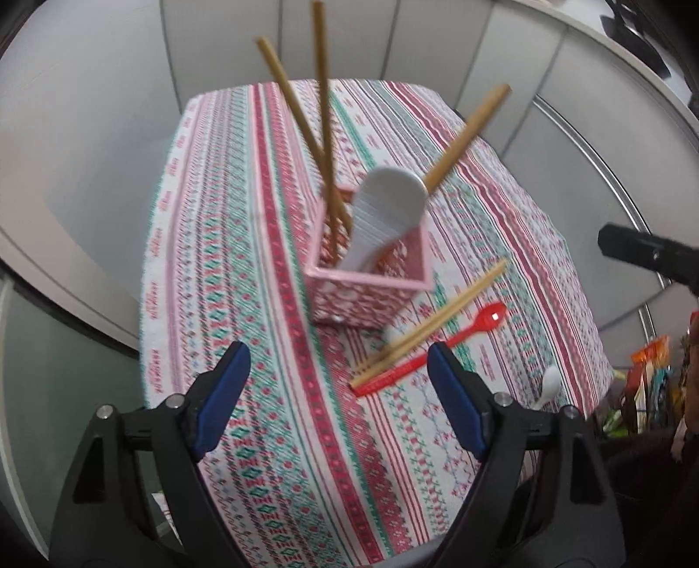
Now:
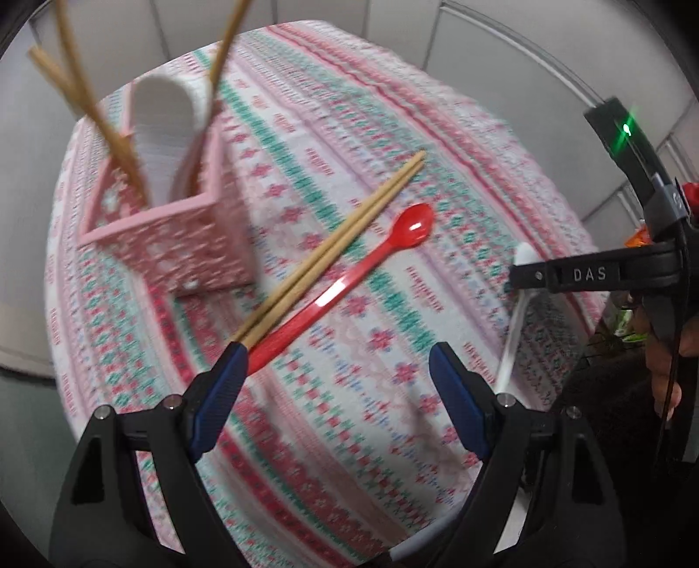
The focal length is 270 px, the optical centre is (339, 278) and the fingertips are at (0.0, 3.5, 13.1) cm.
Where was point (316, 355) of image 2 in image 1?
[413, 392]
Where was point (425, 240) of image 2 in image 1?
[495, 328]
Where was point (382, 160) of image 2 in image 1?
[478, 259]
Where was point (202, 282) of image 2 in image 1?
[346, 318]
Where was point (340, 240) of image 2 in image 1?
[444, 316]
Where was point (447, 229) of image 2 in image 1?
[509, 323]
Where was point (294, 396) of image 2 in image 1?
[392, 417]
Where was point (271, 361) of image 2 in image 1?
[382, 389]
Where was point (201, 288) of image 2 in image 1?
[342, 322]
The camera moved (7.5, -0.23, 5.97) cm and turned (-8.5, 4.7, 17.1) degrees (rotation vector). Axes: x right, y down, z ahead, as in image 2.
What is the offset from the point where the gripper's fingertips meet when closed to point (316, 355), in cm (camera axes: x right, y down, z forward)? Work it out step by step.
Same point in image 1: (413, 392)
Lens distortion: too large to triangulate
Depth ≈ 14.7 cm
Right of the camera = (x - centre x) × depth / focal length = (316 - 339) × 14.7 / 270 = -1.3 cm
Down from the camera = (y - centre y) × depth / focal length = (355 - 278) × 14.7 / 270 = 4.2 cm
Offset = (right, down, depth) - fingertips = (-1.3, 4.2, 14.7) - (0.0, 3.5, 13.1) = (-1.3, 0.7, 1.6) cm
Between the fingers? maybe
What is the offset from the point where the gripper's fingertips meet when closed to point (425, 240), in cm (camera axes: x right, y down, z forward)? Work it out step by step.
Same point in image 1: (495, 328)
Lens distortion: too large to triangulate
Depth ≈ 18.0 cm
Right of the camera ≈ 6.0 cm
Down from the camera ≈ -2.6 cm
Offset = (right, down, depth) - fingertips = (6.0, -2.6, 18.0) - (0.0, 3.5, 13.1) = (6.0, -6.1, 4.9) cm
Between the fingers? no
